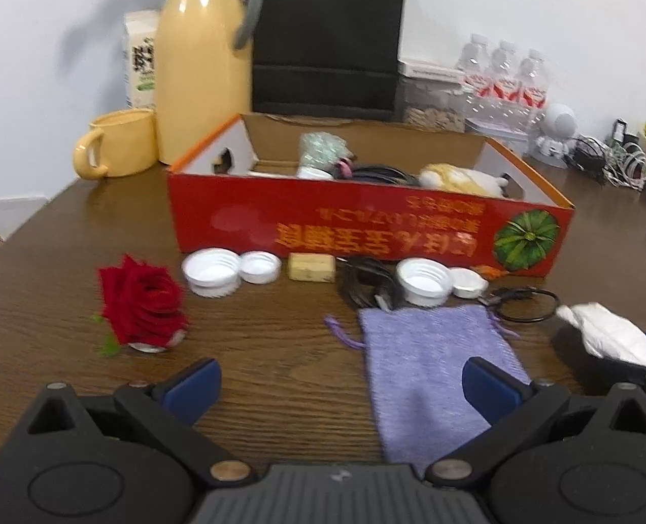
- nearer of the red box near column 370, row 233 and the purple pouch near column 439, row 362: The purple pouch
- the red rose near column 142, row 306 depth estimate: 18.7 cm
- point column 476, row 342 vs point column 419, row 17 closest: Point column 476, row 342
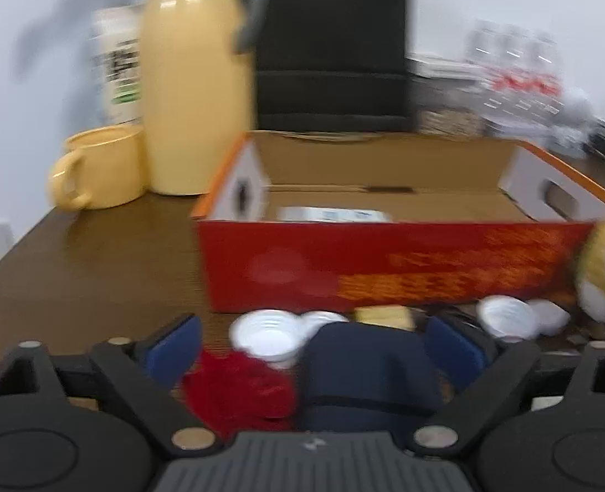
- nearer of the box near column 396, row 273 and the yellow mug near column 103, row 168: The box
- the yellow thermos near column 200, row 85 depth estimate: 40.6 cm
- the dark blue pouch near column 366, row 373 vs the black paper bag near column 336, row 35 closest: The dark blue pouch
